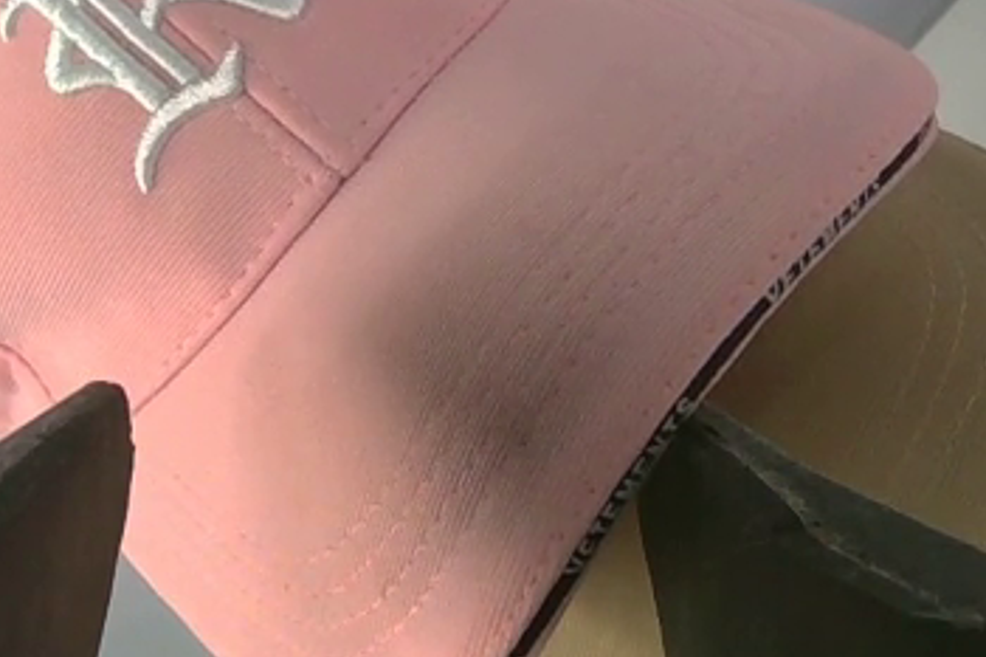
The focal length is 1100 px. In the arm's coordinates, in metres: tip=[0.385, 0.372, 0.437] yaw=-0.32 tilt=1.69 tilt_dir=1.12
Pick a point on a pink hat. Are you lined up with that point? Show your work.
Pink hat: pixel (235, 117)
Where the gripper would land if lowered straight down: below the image
Error right in the image ≈ -0.006 m
Error up in the image ≈ 0.049 m
Image right, in the arm's axes = (cos(yaw), sin(yaw)) = (cos(-0.32), sin(-0.32)) = (0.949, -0.315)
Image up, in the arm's axes = (-sin(yaw), cos(yaw)) = (0.315, 0.949)
Move = error right × image right + error up × image up = -0.006 × (0.949, -0.315) + 0.049 × (0.315, 0.949) = (0.010, 0.048) m
New position = tip + move = (0.385, 0.372) + (0.010, 0.048) = (0.395, 0.420) m
Length of the move = √(0.010² + 0.048²) = 0.049 m
Lined up (within 0.02 m)? 0.049 ≥ 0.02, so no
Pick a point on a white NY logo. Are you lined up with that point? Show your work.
White NY logo: pixel (91, 54)
Where the gripper would land if lowered straight down: below the image
Error right in the image ≈ -0.019 m
Error up in the image ≈ 0.060 m
Image right, in the arm's axes = (cos(yaw), sin(yaw)) = (cos(-0.32), sin(-0.32)) = (0.949, -0.315)
Image up, in the arm's axes = (-sin(yaw), cos(yaw)) = (0.315, 0.949)
Move = error right × image right + error up × image up = -0.019 × (0.949, -0.315) + 0.060 × (0.315, 0.949) = (0.001, 0.063) m
New position = tip + move = (0.385, 0.372) + (0.001, 0.063) = (0.386, 0.435) m
Length of the move = √(0.001² + 0.063²) = 0.063 m
Lined up (within 0.02 m)? 0.063 ≥ 0.02, so no
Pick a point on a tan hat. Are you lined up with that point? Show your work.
Tan hat: pixel (936, 370)
Where the gripper would land if lowered straight down: below the image
Error right in the image ≈ 0.048 m
Error up in the image ≈ 0.022 m
Image right, in the arm's axes = (cos(yaw), sin(yaw)) = (cos(-0.32), sin(-0.32)) = (0.949, -0.315)
Image up, in the arm's axes = (-sin(yaw), cos(yaw)) = (0.315, 0.949)
Move = error right × image right + error up × image up = 0.048 × (0.949, -0.315) + 0.022 × (0.315, 0.949) = (0.052, 0.006) m
New position = tip + move = (0.385, 0.372) + (0.052, 0.006) = (0.437, 0.378) m
Length of the move = √(0.052² + 0.006²) = 0.052 m
Lined up (within 0.02 m)? 0.052 ≥ 0.02, so no
